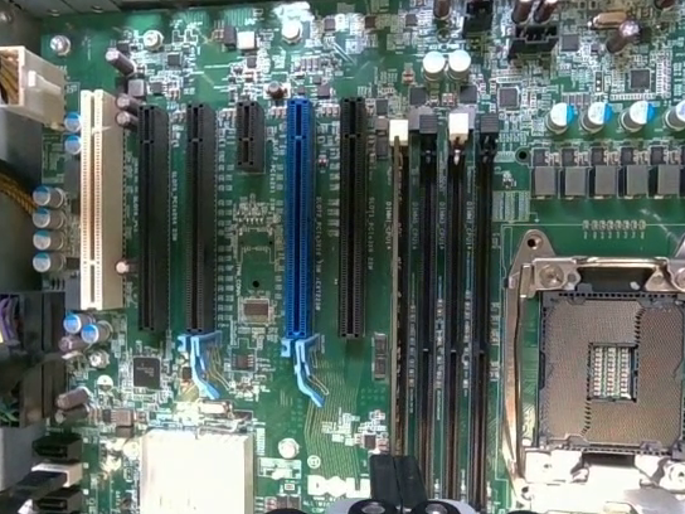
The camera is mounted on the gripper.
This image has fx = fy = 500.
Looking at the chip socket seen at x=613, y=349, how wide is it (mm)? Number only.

50

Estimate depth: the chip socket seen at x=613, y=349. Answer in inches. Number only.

7.1

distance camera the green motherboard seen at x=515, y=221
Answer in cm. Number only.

18.5

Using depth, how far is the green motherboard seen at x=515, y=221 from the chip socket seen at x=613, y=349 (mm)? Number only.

59

